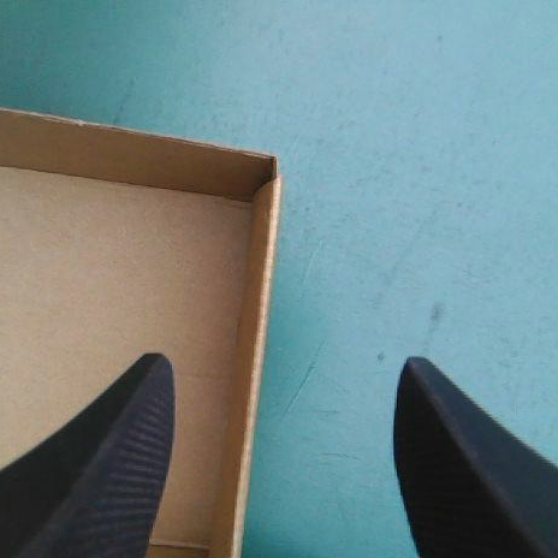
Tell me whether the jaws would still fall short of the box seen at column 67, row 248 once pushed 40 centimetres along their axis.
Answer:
No
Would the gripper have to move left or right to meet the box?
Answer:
Left
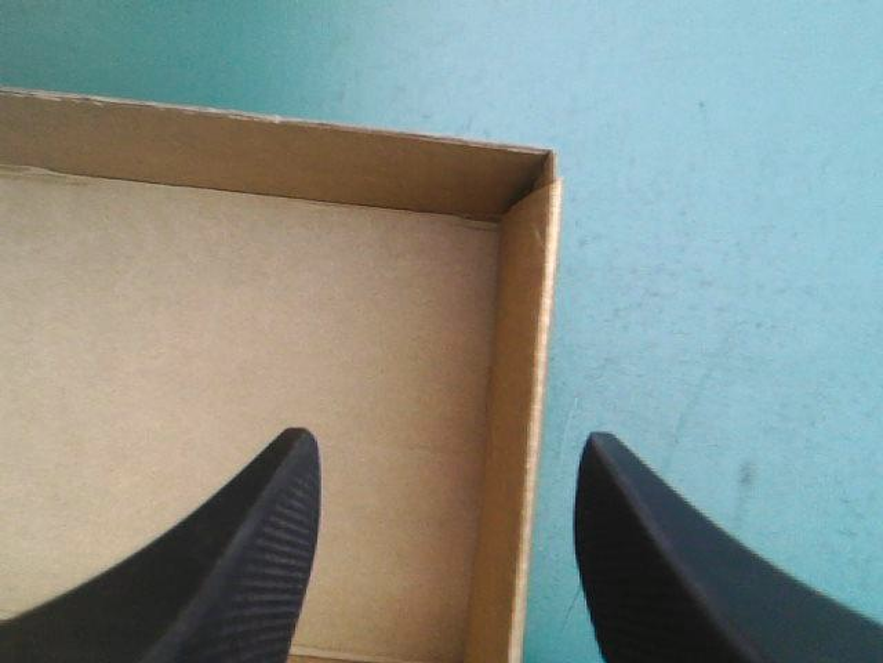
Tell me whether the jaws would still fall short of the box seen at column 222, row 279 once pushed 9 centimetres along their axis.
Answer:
Yes
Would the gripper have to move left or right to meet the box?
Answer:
Left
